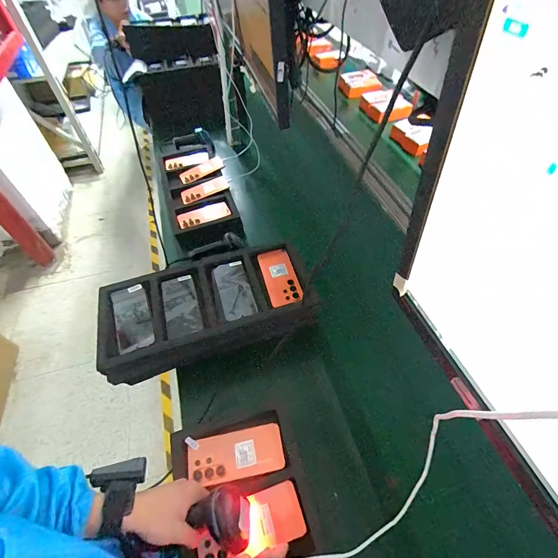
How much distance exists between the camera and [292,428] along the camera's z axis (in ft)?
1.899

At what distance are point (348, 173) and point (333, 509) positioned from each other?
1.144 meters

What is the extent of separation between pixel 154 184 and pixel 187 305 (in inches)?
77.19

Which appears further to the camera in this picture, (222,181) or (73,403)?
(73,403)

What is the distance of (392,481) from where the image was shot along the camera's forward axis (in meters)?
0.489

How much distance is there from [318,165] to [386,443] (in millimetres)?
1040

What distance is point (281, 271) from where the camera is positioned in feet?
2.523

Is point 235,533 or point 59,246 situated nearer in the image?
point 235,533

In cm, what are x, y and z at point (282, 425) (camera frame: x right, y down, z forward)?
(0.6, 27.5, 58.3)

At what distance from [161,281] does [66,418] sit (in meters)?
1.012

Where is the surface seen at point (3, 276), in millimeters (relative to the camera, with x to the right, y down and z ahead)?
(-1609, -15, 1812)

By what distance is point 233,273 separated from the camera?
0.778m

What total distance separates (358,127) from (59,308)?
188.5cm

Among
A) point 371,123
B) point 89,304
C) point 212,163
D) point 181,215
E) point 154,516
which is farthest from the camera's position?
point 89,304

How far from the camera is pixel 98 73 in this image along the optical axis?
6.929 feet

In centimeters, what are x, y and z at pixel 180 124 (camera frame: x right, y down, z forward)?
(-78.6, -123.3, 247.8)

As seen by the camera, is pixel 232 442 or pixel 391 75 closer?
pixel 232 442

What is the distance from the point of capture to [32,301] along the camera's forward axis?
171.2 cm

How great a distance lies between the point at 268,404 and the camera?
0.613m

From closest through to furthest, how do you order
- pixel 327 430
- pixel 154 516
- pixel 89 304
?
pixel 154 516 < pixel 327 430 < pixel 89 304

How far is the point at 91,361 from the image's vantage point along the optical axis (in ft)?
5.039

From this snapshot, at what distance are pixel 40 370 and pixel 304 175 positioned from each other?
1521 mm

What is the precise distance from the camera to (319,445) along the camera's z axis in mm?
555
